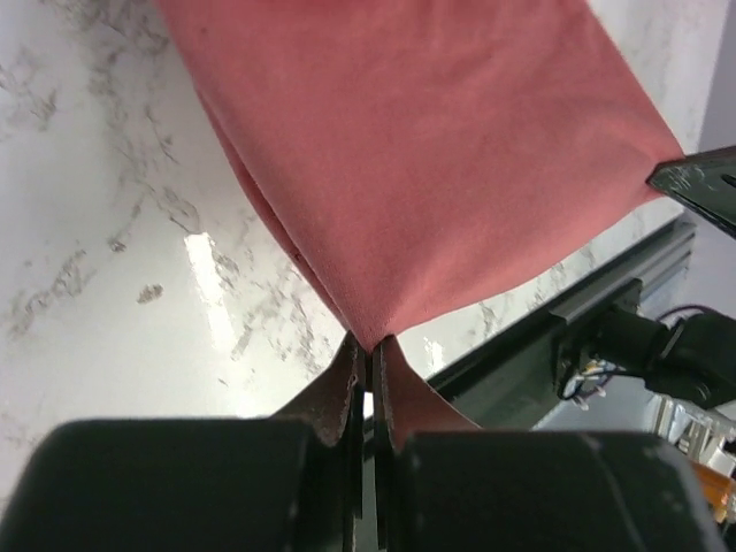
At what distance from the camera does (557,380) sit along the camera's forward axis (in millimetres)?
490

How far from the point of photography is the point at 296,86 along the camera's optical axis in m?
0.17

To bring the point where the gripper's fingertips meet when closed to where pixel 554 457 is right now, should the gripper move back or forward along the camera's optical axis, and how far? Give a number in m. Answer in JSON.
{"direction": "back", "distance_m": 0.117}

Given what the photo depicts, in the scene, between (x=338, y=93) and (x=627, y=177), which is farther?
(x=627, y=177)

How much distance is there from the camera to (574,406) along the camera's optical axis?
0.56 metres

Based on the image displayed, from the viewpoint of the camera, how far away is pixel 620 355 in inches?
19.31

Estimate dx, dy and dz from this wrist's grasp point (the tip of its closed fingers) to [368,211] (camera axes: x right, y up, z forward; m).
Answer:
(-0.001, 0.043, 0.018)

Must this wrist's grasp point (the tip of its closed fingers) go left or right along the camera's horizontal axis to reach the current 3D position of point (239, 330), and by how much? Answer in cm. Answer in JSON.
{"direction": "left", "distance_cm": 6.7}

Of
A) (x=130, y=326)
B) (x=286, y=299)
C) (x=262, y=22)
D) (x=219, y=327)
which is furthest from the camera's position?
(x=286, y=299)

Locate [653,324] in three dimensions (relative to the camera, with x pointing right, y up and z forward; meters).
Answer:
(0.301, -0.051, 0.481)

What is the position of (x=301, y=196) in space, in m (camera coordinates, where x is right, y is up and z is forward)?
(-0.026, 0.029, 0.160)

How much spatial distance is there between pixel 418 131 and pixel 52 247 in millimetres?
151

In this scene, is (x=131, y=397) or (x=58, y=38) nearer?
(x=58, y=38)

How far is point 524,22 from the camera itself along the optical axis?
24.7cm

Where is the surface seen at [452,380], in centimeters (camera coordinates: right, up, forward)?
(6.4, -8.4, 37.1)

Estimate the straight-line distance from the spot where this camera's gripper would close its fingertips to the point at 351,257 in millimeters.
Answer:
27

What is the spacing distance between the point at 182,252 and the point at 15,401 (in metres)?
0.09

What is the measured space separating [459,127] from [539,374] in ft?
1.12

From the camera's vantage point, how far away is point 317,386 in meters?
0.09

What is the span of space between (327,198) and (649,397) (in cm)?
83.6

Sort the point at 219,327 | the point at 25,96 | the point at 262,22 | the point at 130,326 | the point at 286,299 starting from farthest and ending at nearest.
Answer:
1. the point at 286,299
2. the point at 219,327
3. the point at 130,326
4. the point at 262,22
5. the point at 25,96

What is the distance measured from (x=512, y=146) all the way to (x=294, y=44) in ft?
0.35

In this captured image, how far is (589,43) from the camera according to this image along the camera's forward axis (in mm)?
265

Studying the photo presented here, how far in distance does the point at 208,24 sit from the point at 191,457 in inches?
6.83

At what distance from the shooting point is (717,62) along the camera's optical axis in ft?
1.81

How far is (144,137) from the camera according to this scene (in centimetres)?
17.7
